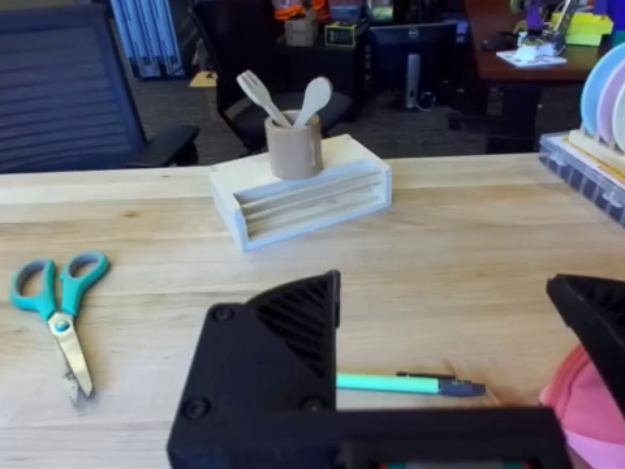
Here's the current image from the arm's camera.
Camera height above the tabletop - 11 in
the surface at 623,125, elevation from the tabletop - 4 in
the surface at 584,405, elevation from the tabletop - 2 in
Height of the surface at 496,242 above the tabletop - 0 in
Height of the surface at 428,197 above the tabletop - 0 in
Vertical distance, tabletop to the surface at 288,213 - 1 in
